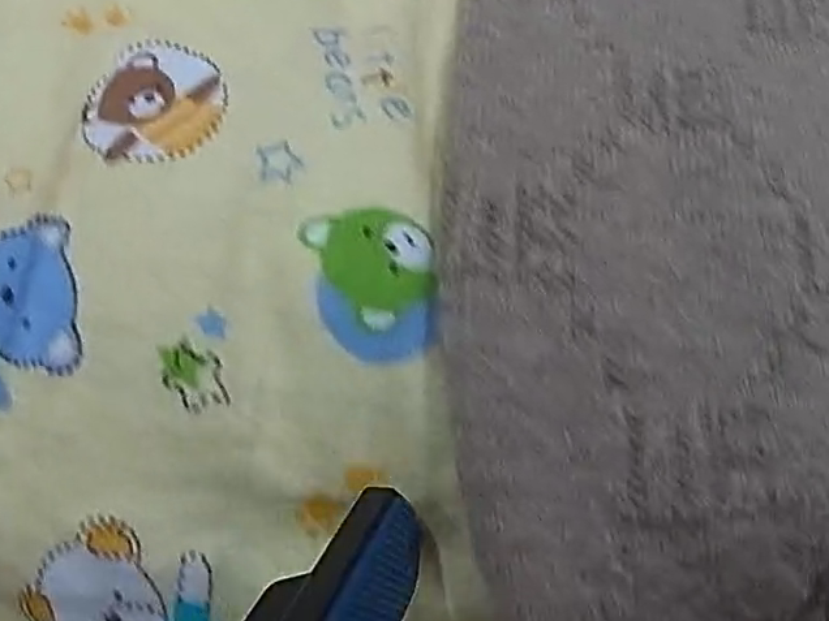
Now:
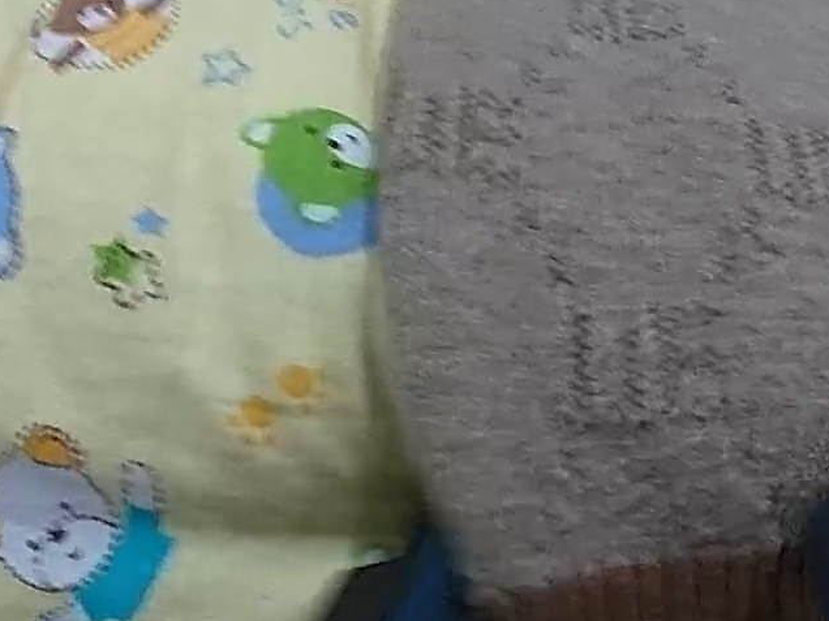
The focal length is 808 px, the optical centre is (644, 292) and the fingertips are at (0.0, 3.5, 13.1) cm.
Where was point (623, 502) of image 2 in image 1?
[676, 592]
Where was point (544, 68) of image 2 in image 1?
[596, 162]
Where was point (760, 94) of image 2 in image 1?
[807, 184]
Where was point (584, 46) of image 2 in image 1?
[635, 136]
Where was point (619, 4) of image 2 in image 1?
[668, 88]
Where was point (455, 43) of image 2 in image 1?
[509, 139]
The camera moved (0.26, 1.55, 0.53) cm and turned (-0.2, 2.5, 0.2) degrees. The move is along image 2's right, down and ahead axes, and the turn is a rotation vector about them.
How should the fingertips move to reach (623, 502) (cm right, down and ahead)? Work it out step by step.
Match in image 1: (676, 592)
Lens distortion: too large to triangulate
Estimated depth ~ 10.9 cm
Right of the camera = (x - centre x) * depth / focal length = (623 - 644) * 10.9 / 808 = -0.3 cm
Down from the camera = (y - centre y) * depth / focal length = (502 - 292) * 10.9 / 808 = 2.8 cm
From the fingertips = (right, down, depth) - fingertips = (-0.3, 2.8, 10.9) - (0.0, 3.5, 13.1) = (-0.3, -0.7, -2.2) cm
Between the fingers? maybe
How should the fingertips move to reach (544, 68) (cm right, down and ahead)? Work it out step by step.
Match in image 1: (596, 162)
Lens distortion: small
With the camera's turn undone = (596, 162) rotated by (0.2, -2.5, -0.2) degrees = (560, 159)
Disparity in y = 159 - 68 = 91 px
Pixels from centre = 159 - 292 = -133 px
Depth = (focal length * move down - pixels from centre * move ahead) / disparity = (808 * 1.55 - (-133) * 0.53) / 91 = (1252.4 - (-70.49)) / 91 = 1322.89 / 91 = 14.5 cm
Right of the camera ~ -1.9 cm
Down from the camera ~ -4.2 cm
From the fingertips = (right, down, depth) - fingertips = (-1.9, -4.2, 14.5) - (0.0, 3.5, 13.1) = (-1.9, -7.7, 1.4) cm
Between the fingers? no
